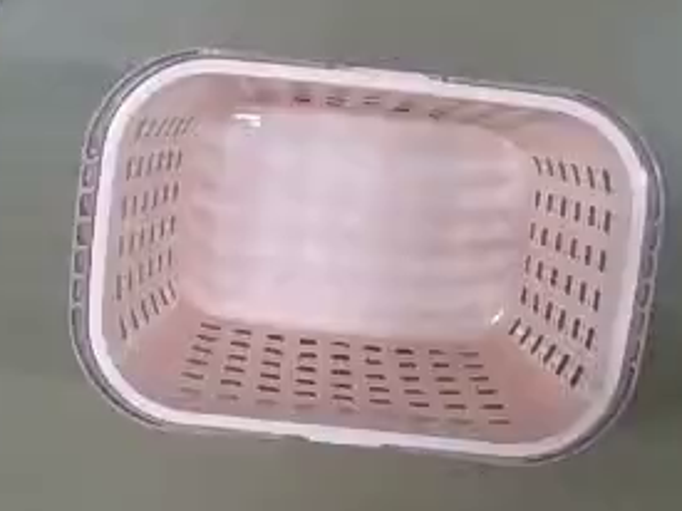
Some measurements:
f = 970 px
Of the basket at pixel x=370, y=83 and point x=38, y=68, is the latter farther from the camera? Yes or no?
Yes.

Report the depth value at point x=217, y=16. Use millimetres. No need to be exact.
646 millimeters.

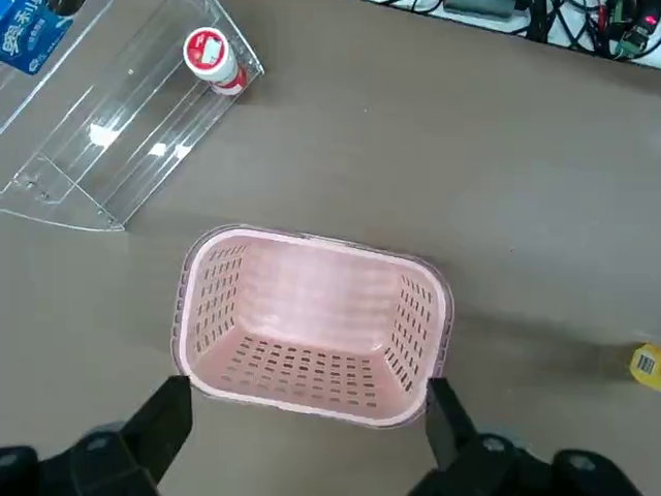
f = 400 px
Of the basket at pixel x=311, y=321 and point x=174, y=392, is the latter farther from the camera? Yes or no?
No.

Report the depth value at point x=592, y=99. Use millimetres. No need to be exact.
580 millimeters.

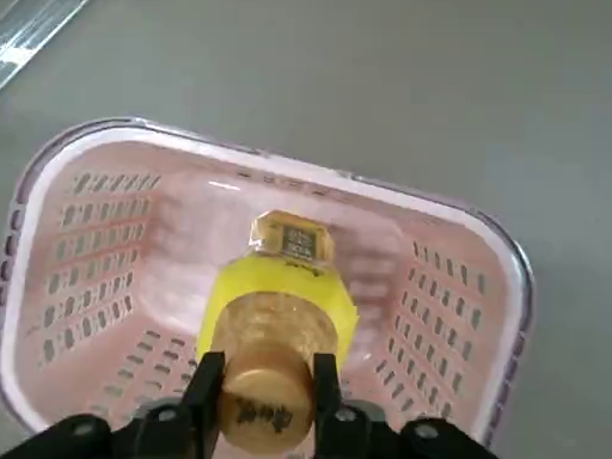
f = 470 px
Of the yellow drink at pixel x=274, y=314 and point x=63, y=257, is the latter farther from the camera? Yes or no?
Yes.

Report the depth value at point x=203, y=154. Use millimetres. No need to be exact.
255 millimeters.

